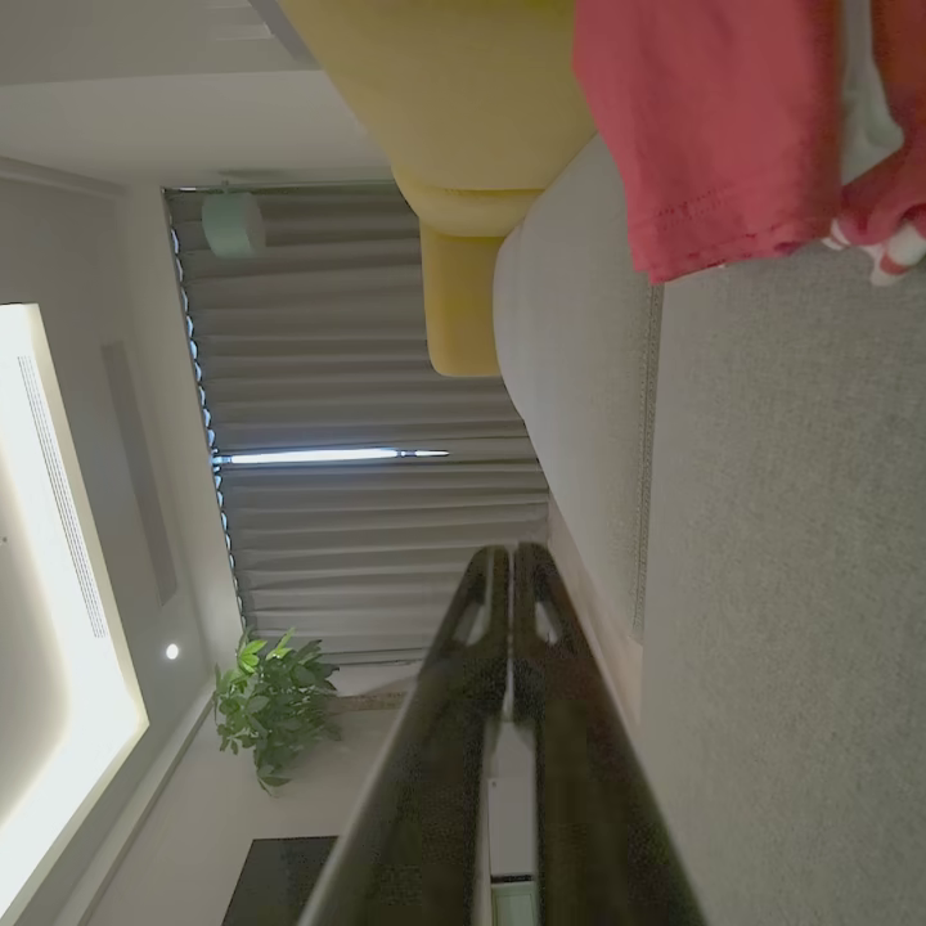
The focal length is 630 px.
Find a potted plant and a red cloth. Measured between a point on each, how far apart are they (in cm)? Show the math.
Potted plant: pixel (273, 696), depth ≈ 336.0 cm
Red cloth: pixel (706, 72), depth ≈ 17.8 cm
Gap across the image ≈ 169.4 cm
Depth gap = 336.0 - 17.8 = 318.2 cm
Distance = √(gap across the image² + depth gap²) = √(169.4² + 318.2²) = 360.5 cm
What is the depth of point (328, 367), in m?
3.640
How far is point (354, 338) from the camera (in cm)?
358.9
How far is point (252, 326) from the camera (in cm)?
354.2
